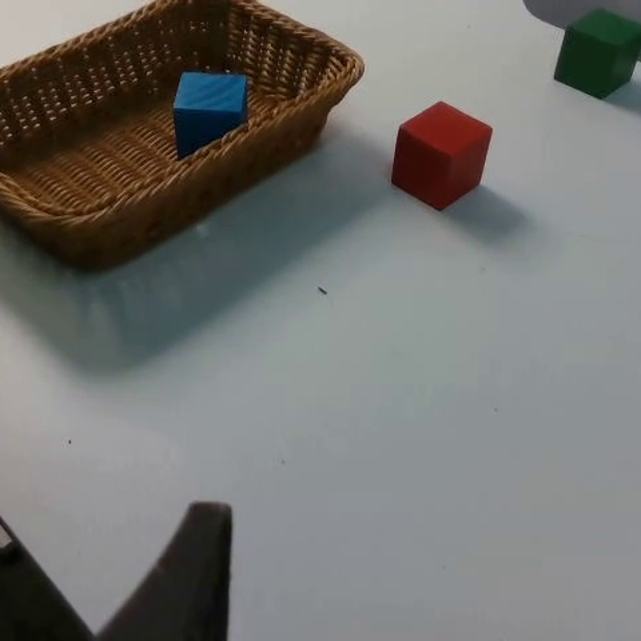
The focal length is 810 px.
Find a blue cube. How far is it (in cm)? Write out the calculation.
Pixel: (208, 107)
Edge pixels: (174, 114), (246, 114)
Size in pixels = 246 − 174 = 72 px
Physical size ≈ 5.2 cm
Distance from the camera = focal length × physical size / size in pixels = 810 × 5.2 / 72 = 58.5 cm
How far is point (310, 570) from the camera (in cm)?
40.9
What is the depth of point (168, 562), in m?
0.096
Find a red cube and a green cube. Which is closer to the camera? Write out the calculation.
Red cube: pixel (441, 147), depth ≈ 57.5 cm
Green cube: pixel (604, 40), depth ≈ 67.7 cm
Comparison: 57.5 < 67.7
Closer: red cube
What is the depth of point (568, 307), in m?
0.535
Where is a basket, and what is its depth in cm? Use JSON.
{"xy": [60, 136], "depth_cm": 65.4}
